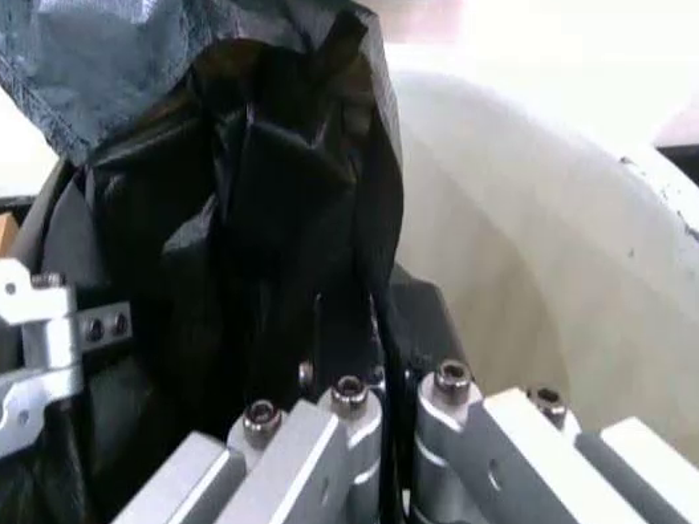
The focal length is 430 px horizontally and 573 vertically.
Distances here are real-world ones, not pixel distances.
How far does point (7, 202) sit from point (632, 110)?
0.761 m

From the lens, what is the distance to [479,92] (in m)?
0.242

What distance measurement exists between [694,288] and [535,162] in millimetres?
85

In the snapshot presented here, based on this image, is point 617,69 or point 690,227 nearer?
point 690,227

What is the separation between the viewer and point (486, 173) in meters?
0.260

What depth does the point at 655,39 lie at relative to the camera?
0.421 meters

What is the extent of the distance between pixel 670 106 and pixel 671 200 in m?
0.369

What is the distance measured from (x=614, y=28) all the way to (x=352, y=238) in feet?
1.354

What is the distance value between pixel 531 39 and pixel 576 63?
0.054 m

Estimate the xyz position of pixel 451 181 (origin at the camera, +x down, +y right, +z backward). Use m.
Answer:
(-0.038, 0.064, -0.275)

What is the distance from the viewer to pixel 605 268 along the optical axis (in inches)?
8.74

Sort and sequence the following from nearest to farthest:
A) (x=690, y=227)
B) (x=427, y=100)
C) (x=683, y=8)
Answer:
(x=690, y=227) < (x=427, y=100) < (x=683, y=8)

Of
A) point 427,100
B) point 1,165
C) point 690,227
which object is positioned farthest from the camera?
point 1,165

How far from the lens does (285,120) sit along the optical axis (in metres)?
0.117

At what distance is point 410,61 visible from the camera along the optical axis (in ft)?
0.826

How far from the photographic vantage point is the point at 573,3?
39.9 centimetres

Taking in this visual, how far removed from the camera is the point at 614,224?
0.692 feet

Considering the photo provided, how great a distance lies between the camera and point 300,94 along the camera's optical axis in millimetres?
117

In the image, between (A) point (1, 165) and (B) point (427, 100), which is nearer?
(B) point (427, 100)

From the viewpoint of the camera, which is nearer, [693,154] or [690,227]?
[690,227]

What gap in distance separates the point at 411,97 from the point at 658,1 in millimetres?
296

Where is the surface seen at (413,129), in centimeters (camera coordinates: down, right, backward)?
(-6.1, 3.9, -26.8)

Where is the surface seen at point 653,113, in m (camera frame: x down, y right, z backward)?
(-0.119, 0.324, -0.478)
